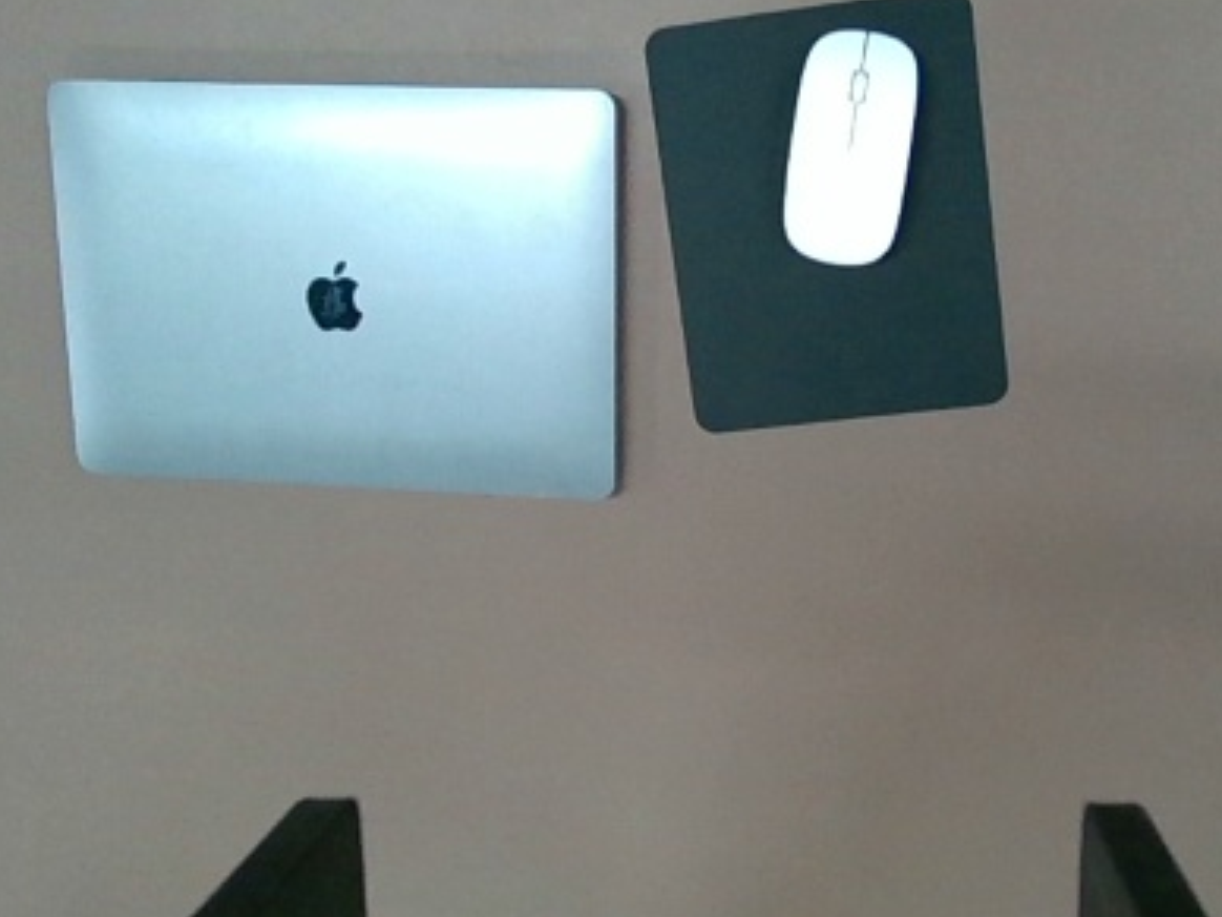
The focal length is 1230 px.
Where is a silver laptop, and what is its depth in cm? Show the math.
Location: (329, 282)
Opposite edges: (64, 283), (615, 294)
Size in pixels = sqrt((615 - 64)^2 + (294 - 283)^2) = 551 px
Real size: about 30.3 cm
Depth = focal length * real size / size in pixels = 1230 * 30.3 / 551 = 67.6 cm
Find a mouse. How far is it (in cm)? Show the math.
Location: (861, 77)
Opposite edges: (834, 261), (867, 31)
Size in pixels = sqrt((867 - 834)^2 + (261 - 31)^2) = 232 px
Real size: about 11.2 cm
Depth = focal length * real size / size in pixels = 1230 * 11.2 / 232 = 59.4 cm
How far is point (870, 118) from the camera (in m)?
0.593
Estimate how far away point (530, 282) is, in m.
0.632
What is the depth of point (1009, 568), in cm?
64.6
